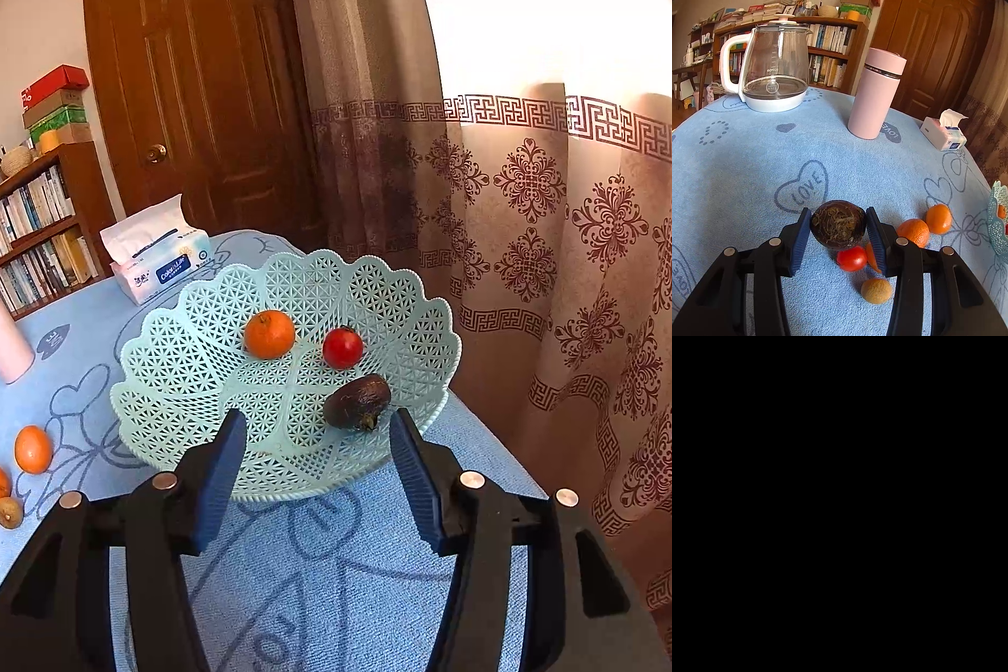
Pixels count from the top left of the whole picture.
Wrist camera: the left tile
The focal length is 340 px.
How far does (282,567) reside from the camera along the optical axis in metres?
0.135

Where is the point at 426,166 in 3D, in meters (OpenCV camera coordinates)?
(0.231, -0.417, 0.734)

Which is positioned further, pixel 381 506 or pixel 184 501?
pixel 381 506

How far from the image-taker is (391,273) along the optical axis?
0.810 feet

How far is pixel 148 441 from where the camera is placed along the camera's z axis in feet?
0.505

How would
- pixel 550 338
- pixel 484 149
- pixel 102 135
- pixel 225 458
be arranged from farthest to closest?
pixel 102 135, pixel 484 149, pixel 550 338, pixel 225 458

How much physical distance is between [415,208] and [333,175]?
0.260 metres

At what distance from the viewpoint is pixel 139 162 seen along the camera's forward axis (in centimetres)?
97.8

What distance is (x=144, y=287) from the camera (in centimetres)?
36.0

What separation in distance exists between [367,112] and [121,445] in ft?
2.721

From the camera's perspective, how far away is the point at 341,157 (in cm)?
80.1

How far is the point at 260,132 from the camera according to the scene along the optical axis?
3.416 feet

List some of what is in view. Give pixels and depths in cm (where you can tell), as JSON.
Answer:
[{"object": "patterned curtain", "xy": [617, 249]}, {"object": "red tomato", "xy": [342, 347], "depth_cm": 22.6}, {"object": "mint lattice basket", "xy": [189, 352], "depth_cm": 24.2}, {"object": "dark brown fruit", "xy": [356, 400], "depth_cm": 17.7}]

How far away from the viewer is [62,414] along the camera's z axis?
0.224 metres

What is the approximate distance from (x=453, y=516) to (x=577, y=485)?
0.578 metres

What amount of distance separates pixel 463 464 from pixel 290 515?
9.9 cm

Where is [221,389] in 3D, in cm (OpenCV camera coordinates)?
(-8.5, 4.1, 23.6)

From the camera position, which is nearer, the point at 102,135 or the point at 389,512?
the point at 389,512
